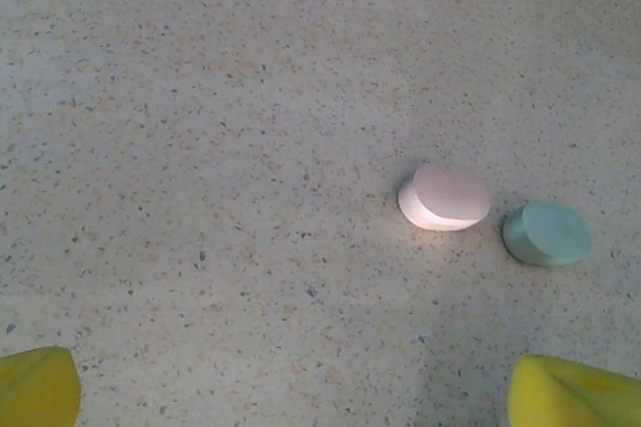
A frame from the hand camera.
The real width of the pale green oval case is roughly 4 cm.
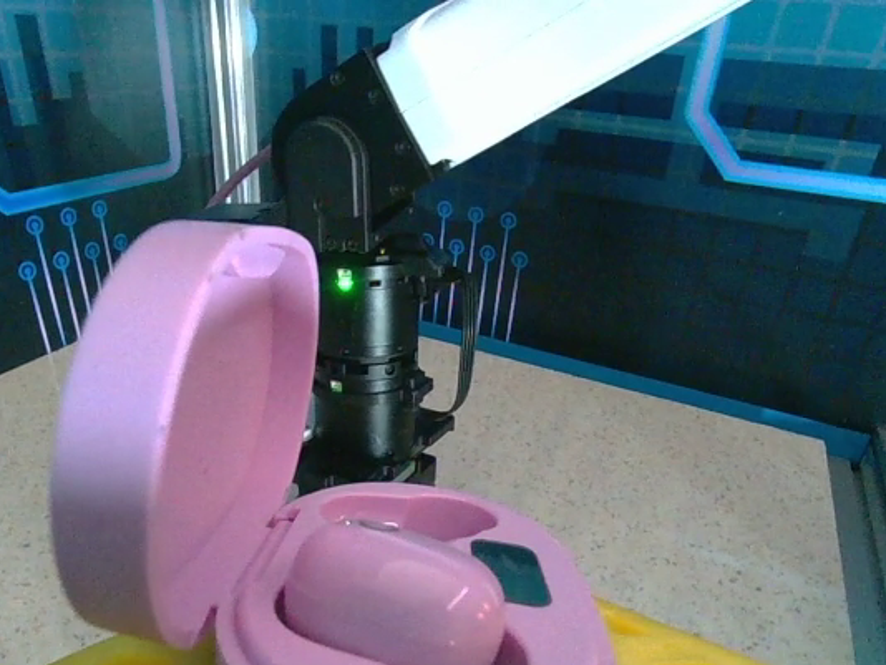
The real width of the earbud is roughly 1 cm.
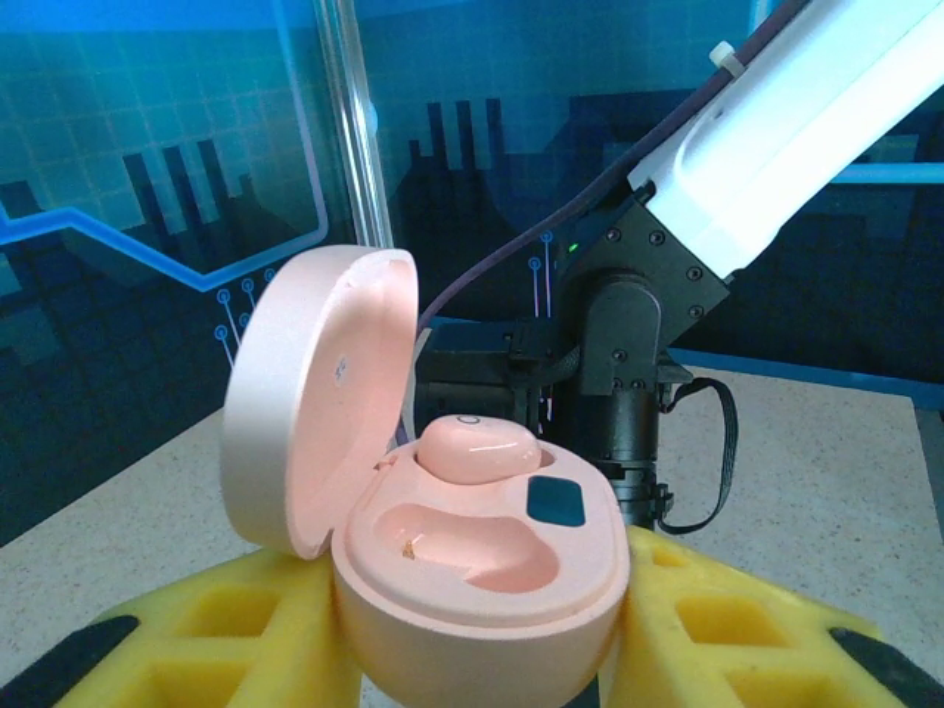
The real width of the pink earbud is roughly 1 cm.
